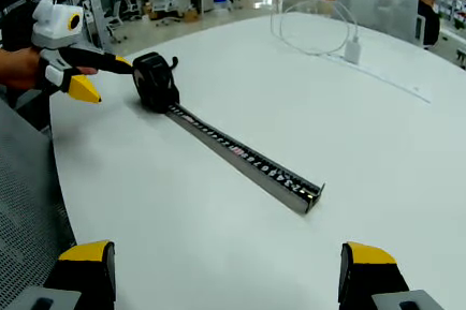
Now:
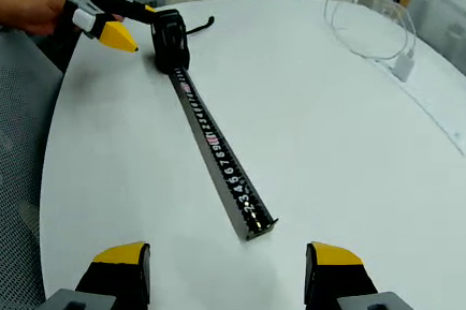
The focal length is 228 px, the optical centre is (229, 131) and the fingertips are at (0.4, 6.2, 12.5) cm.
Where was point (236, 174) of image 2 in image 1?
[272, 168]
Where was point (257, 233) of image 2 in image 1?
[312, 203]
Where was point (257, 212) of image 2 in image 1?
[304, 188]
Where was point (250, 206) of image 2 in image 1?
[296, 186]
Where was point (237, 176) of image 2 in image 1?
[274, 169]
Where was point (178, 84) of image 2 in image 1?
[179, 118]
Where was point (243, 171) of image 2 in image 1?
[276, 164]
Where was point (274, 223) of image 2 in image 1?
[321, 190]
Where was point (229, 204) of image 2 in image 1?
[278, 193]
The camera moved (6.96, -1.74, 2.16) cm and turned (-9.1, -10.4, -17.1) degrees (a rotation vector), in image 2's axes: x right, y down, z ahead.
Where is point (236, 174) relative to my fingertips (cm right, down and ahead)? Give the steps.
In image 1: (272, 168)
Lens distortion: small
Corrected for the turn = (272, 168) rotated by (9.1, 10.4, 17.1) degrees = (307, 150)
Disparity in x = 307 - 236 = 71 px
Pixels from centre = 307 - 229 = 78 px
Depth = (focal length * move right - pixels from centre * move ahead) / disparity = (228 * 6.96 - 78 * 2.16) / 71 = (1586.88 - 168.48) / 71 = 1418.4 / 71 = 20.0 cm
Right of the camera = (x - centre x) * depth / focal length = (236 - 229) * 20.0 / 228 = 0.6 cm
Down from the camera = (y - centre y) * depth / focal length = (174 - 131) * 20.0 / 228 = 3.8 cm
From the fingertips = (right, down, depth) - fingertips = (0.6, 3.8, 20.0) - (0.4, 6.2, 12.5) = (0.2, -2.4, 7.5) cm
Is that point where the fingertips would close? no
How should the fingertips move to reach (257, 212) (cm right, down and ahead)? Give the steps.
In image 1: (304, 188)
Lens distortion: small
Corrected for the turn = (304, 188) rotated by (9.1, 10.4, 17.1) degrees = (333, 180)
Disparity in x = 333 - 257 = 76 px
Pixels from centre = 333 - 229 = 104 px
Depth = (focal length * move right - pixels from centre * move ahead) / disparity = (228 * 6.96 - 104 * 2.16) / 76 = (1586.88 - 224.64) / 76 = 1362.24 / 76 = 17.9 cm
Right of the camera: about 2.4 cm
Down from the camera: about 6.7 cm
From the fingertips = (right, down, depth) - fingertips = (2.4, 6.7, 17.9) - (0.4, 6.2, 12.5) = (2.0, 0.5, 5.4) cm
Is that point where the fingertips would close? no
